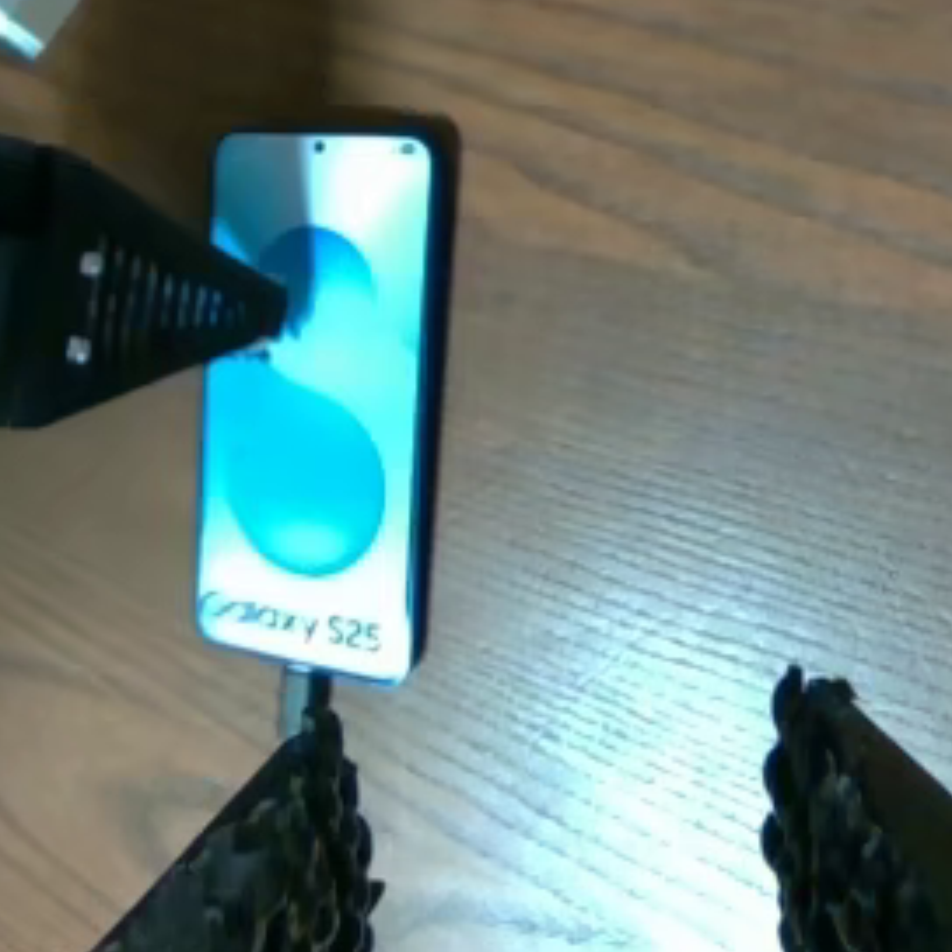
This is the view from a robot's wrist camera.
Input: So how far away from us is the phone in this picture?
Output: From where the picture was taken, the phone is about 32.3 cm away.
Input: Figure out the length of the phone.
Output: The estimate for the length of the phone is 15.9 cm.
